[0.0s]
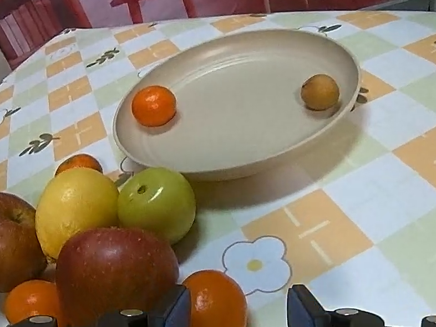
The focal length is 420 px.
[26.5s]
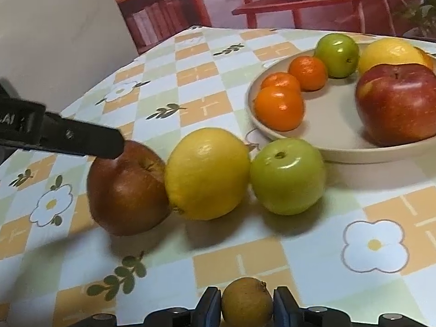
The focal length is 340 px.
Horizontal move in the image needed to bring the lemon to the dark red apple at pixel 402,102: right.
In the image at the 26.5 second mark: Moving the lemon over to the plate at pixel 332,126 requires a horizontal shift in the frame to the right.
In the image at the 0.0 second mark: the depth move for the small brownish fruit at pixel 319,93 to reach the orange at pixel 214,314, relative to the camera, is closer
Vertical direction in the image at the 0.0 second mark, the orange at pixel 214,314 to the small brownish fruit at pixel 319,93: up.
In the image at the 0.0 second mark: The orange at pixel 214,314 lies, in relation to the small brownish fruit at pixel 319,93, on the left side of it in the image.
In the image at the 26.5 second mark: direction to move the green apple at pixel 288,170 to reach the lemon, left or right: left
